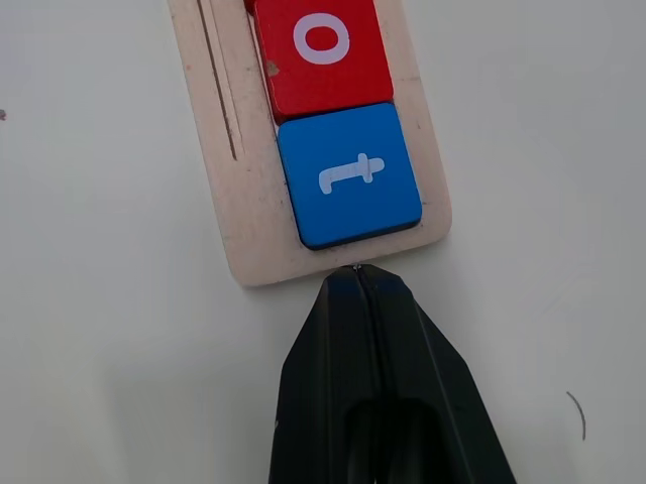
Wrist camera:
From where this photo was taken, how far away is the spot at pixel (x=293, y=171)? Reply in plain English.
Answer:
It's roughly 96 millimeters from the lens.
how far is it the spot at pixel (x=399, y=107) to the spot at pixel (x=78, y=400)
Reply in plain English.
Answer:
About 116 millimeters.
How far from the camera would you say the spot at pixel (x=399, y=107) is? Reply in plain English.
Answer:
About 110 millimeters.
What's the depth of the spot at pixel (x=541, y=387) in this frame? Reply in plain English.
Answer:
It's 119 millimeters away.
